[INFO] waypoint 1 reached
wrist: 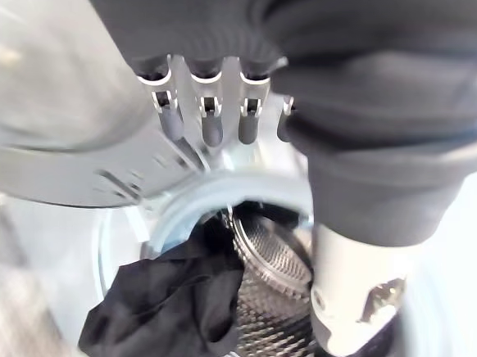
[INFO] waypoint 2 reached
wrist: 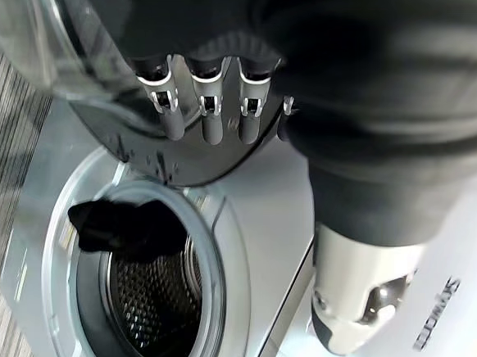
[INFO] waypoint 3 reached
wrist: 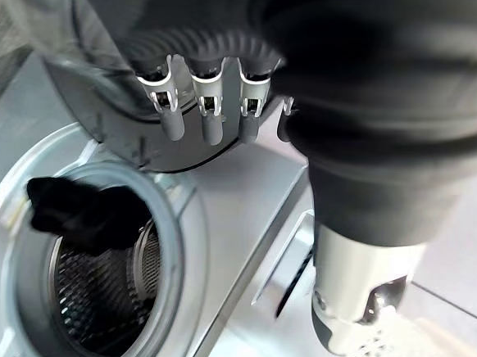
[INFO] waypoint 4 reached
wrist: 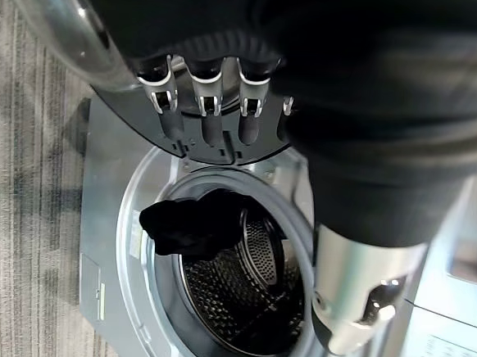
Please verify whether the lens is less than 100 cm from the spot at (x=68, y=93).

yes

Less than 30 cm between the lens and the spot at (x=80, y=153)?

no

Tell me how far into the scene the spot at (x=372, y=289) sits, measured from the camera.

8 cm

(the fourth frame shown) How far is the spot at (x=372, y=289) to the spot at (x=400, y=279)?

1 cm

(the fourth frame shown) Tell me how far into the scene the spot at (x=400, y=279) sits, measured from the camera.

8 cm

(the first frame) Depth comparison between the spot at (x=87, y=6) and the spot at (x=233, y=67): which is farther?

the spot at (x=87, y=6)

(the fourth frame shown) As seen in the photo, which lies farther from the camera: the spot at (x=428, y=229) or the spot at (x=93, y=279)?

the spot at (x=93, y=279)

